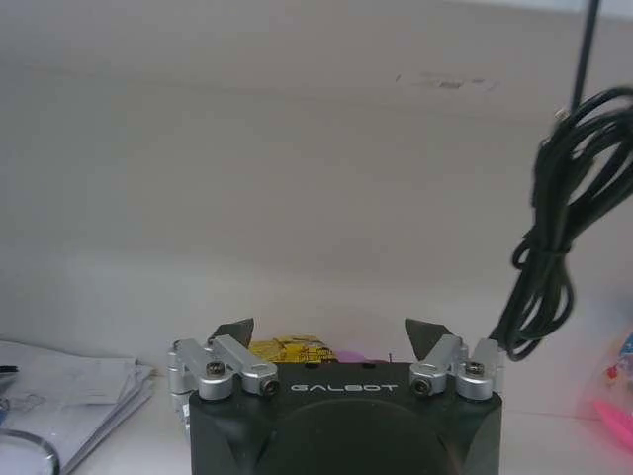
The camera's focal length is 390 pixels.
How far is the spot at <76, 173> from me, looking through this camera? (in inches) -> Maybe 18.2 inches.
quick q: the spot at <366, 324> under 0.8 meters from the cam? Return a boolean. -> true
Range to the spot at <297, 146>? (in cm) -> About 46.0 centimeters.
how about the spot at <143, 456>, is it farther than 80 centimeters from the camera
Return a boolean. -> false
